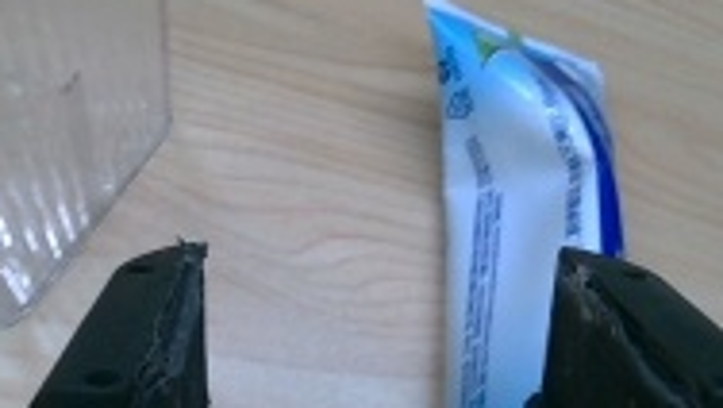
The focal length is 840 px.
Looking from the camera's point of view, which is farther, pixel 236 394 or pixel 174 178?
pixel 174 178

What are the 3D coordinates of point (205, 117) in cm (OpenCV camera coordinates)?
(-4.4, -2.4, 23.8)

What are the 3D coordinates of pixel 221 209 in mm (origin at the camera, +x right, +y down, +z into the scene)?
(-37, 2, 220)

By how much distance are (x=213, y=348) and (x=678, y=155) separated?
0.14 meters

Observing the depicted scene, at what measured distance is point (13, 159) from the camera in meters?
0.17

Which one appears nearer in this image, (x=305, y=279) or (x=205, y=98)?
(x=305, y=279)

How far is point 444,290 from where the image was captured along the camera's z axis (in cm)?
21.3

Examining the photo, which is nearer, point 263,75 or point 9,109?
point 9,109

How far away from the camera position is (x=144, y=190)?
0.725ft

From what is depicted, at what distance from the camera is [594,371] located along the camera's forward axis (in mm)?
94

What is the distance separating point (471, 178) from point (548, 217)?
0.03 m

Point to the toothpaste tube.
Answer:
(524, 382)

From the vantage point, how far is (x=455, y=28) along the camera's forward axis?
22.1 cm

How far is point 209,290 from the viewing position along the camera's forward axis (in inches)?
8.09

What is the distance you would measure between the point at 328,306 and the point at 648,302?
12.3 cm

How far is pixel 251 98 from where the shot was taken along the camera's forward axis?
0.24 meters

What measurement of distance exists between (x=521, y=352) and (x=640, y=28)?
5.77 inches

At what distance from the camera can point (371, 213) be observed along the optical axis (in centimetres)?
22.5
